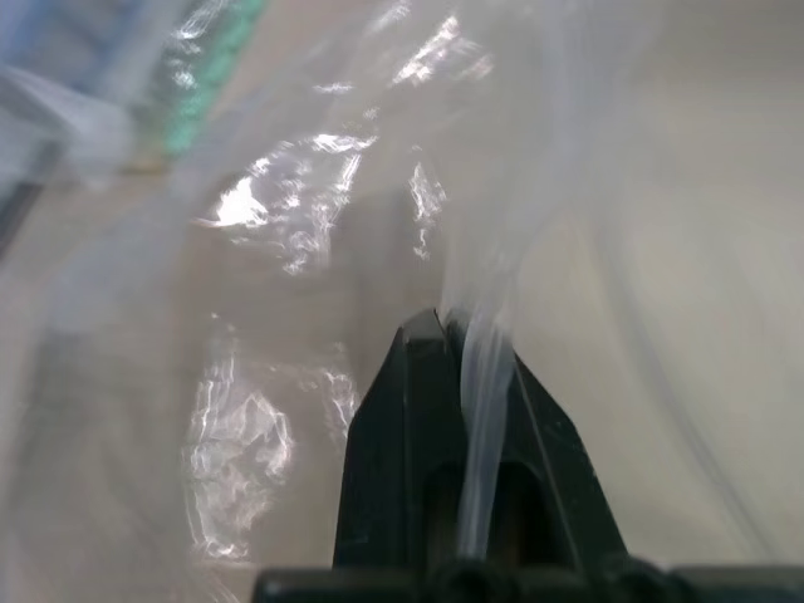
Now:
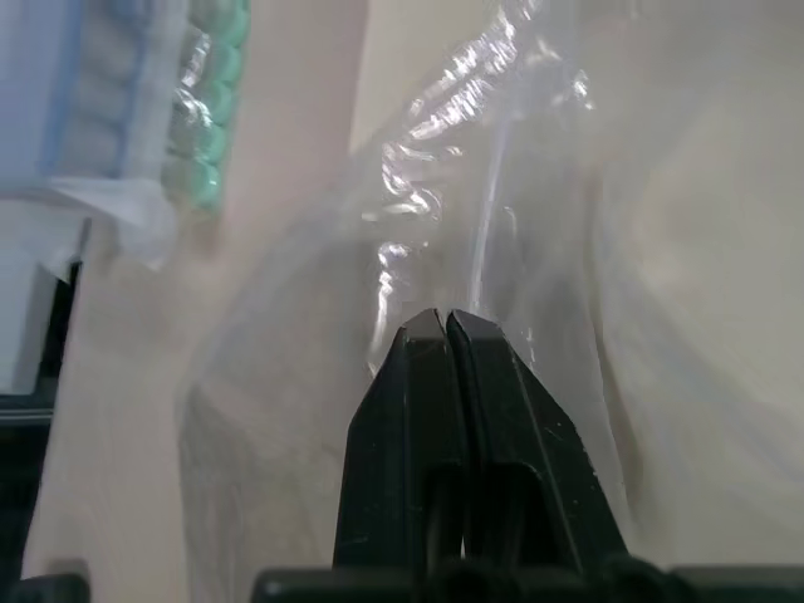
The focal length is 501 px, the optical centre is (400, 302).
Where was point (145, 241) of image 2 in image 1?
[92, 160]
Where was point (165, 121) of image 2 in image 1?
[151, 62]
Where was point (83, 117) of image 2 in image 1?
[69, 26]
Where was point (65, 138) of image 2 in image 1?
[43, 38]
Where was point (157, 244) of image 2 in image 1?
[104, 166]
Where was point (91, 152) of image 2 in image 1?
[65, 61]
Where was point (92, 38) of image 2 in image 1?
out of view
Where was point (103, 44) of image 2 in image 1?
out of view
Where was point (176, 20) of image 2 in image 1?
out of view
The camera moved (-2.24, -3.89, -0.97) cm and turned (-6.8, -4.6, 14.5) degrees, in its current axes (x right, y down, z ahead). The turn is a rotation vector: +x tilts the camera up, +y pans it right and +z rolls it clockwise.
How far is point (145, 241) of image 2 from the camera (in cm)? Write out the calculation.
In image 1: (92, 160)
Lens distortion: small
Without the rotation = (92, 160) rotated by (6.8, 4.6, -14.5) degrees = (104, 179)
Parallax in y = 179 - 241 = -62 px
Pixels from centre = 179 - 302 = -123 px
Depth = (focal length × move down - pixels from centre × move ahead) / parallax = (501 × (-3.89) - (-123) × (-0.97)) / (-62) = (-1948.89 - 119.31) / (-62) = -2068.2 / (-62) = 33.4 cm
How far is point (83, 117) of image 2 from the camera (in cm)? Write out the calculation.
In image 1: (69, 26)
Lens distortion: small
Without the rotation = (69, 26) rotated by (6.8, 4.6, -14.5) degrees = (40, 52)
Parallax in y = 52 - 117 = -65 px
Pixels from centre = 52 - 302 = -250 px
Depth = (focal length × move down - pixels from centre × move ahead) / parallax = (501 × (-3.89) - (-250) × (-0.97)) / (-65) = (-1948.89 - 242.5) / (-65) = -2191.39 / (-65) = 33.7 cm
